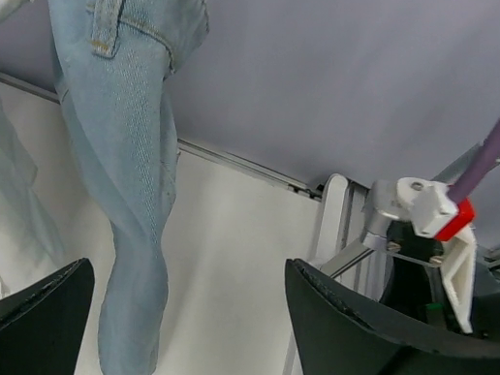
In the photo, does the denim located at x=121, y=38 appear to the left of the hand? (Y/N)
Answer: Y.
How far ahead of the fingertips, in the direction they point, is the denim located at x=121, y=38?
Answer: 9.5 cm ahead.
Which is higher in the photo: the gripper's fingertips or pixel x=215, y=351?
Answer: The gripper's fingertips are higher in the photo.
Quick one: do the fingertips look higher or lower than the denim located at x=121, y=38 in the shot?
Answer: In the shot, the fingertips appear lower than the denim located at x=121, y=38.
